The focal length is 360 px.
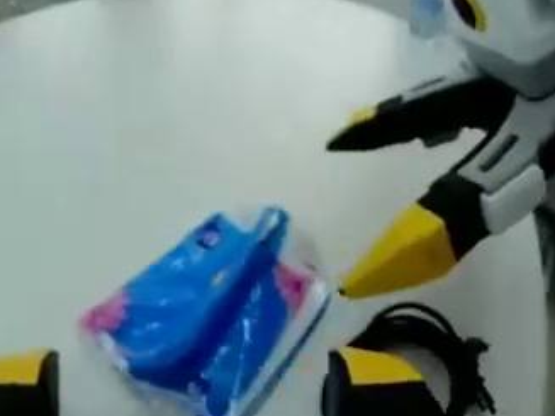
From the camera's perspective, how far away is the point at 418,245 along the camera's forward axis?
130 millimetres

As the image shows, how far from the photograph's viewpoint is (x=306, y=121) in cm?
42.5

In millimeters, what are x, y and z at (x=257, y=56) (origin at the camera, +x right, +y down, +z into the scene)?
(-26, -255, 576)

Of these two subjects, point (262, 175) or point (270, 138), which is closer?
point (262, 175)

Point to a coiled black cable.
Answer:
[431,347]

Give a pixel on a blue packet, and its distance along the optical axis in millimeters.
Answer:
(202, 313), 180 millimeters

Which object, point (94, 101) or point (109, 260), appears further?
point (94, 101)

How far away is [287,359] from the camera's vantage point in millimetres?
204

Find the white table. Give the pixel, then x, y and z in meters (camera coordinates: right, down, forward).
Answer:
(58,126), at (-0.231, -0.089, 0.328)

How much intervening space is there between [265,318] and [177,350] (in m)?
0.061

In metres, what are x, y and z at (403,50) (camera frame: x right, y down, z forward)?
(0.360, -0.413, 0.872)

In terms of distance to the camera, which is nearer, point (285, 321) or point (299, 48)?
point (285, 321)

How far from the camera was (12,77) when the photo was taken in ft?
1.327

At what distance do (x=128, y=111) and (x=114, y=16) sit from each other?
0.509 metres

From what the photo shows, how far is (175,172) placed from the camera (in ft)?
1.009

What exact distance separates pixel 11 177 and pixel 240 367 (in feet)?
0.845

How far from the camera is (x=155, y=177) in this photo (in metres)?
0.297

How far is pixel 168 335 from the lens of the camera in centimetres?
16.7

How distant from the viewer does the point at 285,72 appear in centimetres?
53.9

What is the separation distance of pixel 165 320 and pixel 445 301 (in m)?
0.213
